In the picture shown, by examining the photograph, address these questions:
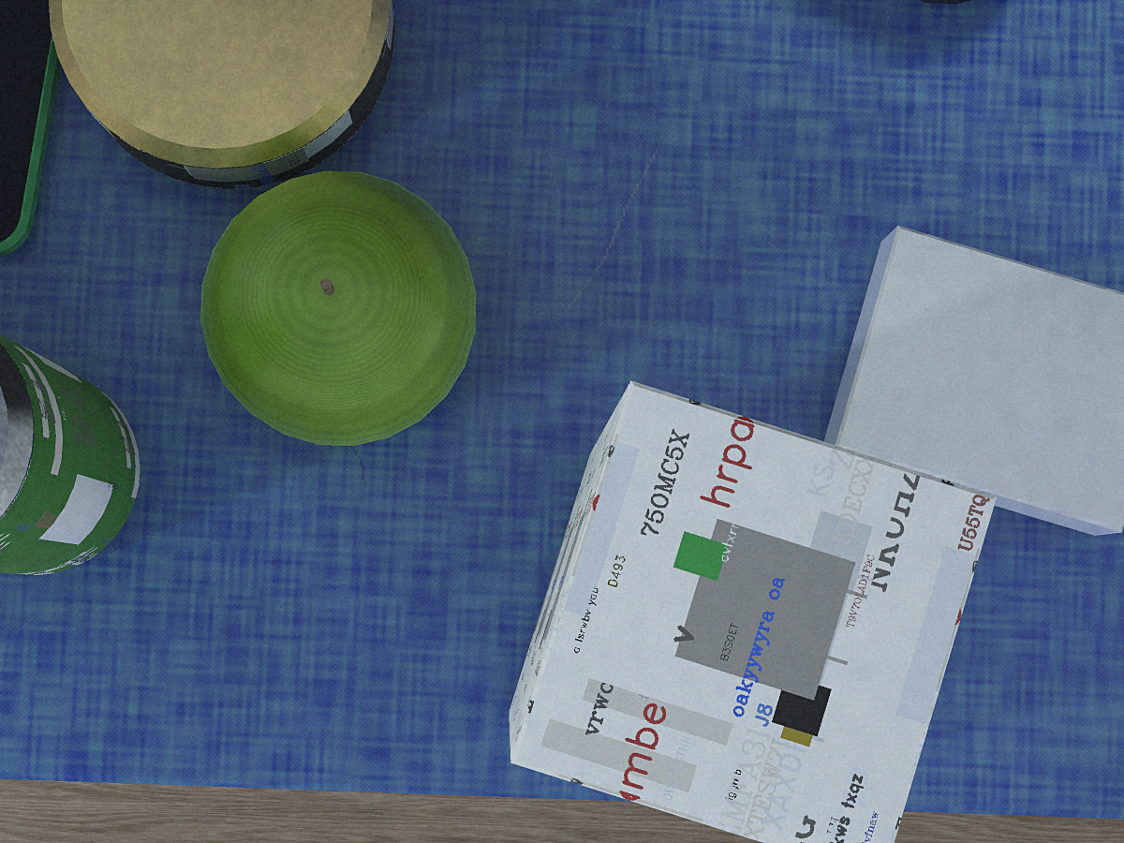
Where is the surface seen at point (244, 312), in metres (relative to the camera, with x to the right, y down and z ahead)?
(-0.075, -0.026, 0.504)

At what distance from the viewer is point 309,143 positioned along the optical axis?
536 millimetres

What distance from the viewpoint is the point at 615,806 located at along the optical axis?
1.46 metres

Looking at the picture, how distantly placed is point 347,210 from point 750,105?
12.4 cm

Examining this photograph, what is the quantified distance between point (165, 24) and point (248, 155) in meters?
0.04

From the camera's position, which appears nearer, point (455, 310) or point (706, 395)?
point (455, 310)

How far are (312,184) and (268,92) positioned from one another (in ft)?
0.11

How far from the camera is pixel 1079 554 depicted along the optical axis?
0.56 m

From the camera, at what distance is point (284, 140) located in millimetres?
531

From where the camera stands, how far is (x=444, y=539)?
55.8 centimetres

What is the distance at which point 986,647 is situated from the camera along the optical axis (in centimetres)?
55.9

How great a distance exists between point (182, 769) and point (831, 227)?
22.0 centimetres

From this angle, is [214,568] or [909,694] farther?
[214,568]

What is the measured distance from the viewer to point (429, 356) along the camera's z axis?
51.0 centimetres

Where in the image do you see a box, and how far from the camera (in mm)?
(746, 625), 375 mm

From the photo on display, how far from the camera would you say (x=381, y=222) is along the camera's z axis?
19.94 inches

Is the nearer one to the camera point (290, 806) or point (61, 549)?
point (61, 549)

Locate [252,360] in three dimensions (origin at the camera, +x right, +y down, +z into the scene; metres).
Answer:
(-0.073, -0.014, 0.506)
